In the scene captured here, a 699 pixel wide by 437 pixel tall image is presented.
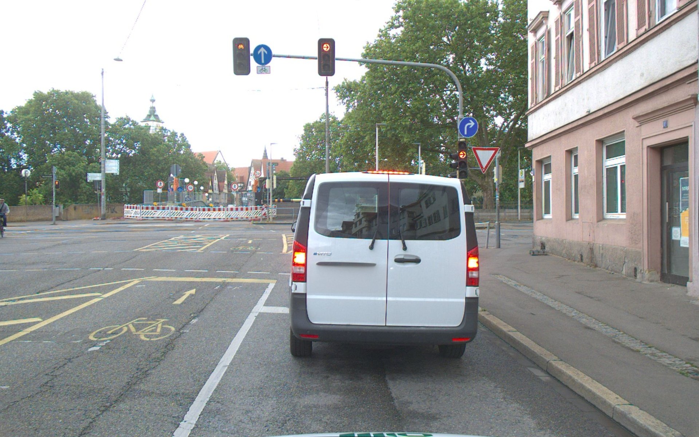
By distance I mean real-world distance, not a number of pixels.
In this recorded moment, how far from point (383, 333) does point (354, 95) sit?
40.3 m

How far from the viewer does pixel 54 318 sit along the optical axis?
312 inches

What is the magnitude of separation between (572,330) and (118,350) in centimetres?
534

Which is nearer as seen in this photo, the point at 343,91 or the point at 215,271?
the point at 215,271

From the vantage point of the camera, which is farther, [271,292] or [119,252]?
[119,252]

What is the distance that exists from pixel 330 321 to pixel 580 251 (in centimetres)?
1150

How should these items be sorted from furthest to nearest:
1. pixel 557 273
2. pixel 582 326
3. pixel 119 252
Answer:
pixel 119 252, pixel 557 273, pixel 582 326

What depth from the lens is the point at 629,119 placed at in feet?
40.5

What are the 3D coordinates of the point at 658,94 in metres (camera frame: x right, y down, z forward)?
(5.69, -2.15, 11.03)

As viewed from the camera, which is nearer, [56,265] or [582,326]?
[582,326]

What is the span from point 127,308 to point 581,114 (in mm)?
11750

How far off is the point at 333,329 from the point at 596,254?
10634 mm

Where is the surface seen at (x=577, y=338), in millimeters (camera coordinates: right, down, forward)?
(2598, 1379, 6882)

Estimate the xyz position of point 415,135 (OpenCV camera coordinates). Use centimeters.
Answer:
(430, -543, 4207)

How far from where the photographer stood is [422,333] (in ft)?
17.5

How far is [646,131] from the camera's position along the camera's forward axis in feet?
37.8

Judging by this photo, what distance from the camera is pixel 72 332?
7.13 m

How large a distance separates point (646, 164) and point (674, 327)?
15.9 feet

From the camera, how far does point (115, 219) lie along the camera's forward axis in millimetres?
45989

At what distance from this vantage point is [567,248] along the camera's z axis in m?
16.2

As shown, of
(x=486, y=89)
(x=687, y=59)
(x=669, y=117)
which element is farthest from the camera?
(x=486, y=89)

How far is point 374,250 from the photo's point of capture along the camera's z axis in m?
5.42

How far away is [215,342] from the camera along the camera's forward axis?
266 inches
